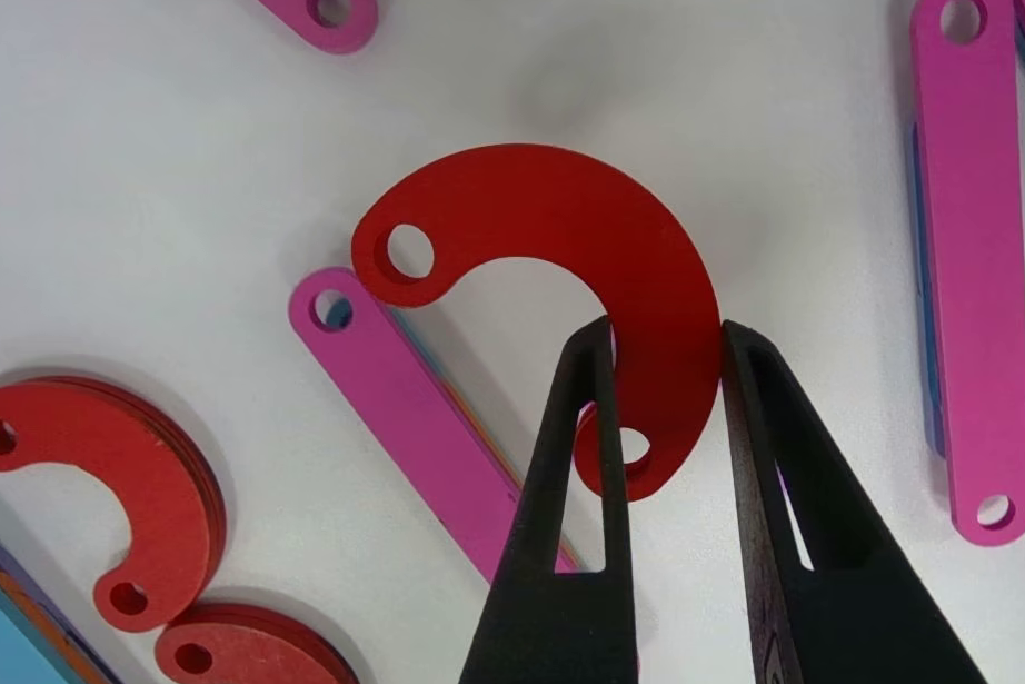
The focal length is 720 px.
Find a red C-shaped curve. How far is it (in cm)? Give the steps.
Location: (48, 420)
Endpoints: (21, 382), (200, 590)
Span in the image = √((200 - 21)² + (590 - 382)²) = 274 px
Actual span ≈ 6.5 cm
Depth = focal length × actual span / span in the image = 720 × 6.5 / 274 = 17.1 cm
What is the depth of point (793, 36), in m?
0.15
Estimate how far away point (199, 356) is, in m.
0.17
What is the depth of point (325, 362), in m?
0.16
